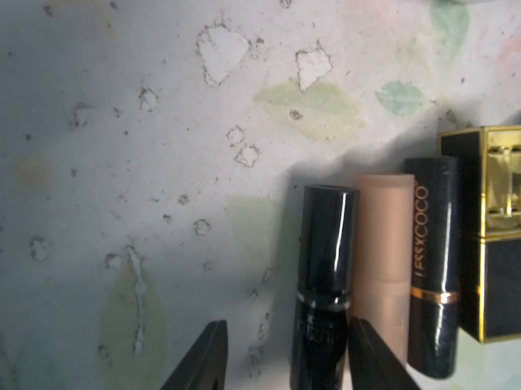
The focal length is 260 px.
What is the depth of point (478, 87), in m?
0.11
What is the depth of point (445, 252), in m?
0.10
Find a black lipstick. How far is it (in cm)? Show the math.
Pixel: (330, 203)
Edge pixels: (297, 288), (350, 292)
Size in the image = √((350 - 297)² + (292 - 288)²) = 53 px
Physical size ≈ 1.8 cm
Depth = focal length · physical size / size in the image = 260 · 1.8 / 53 = 8.8 cm
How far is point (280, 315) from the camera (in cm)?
10.7
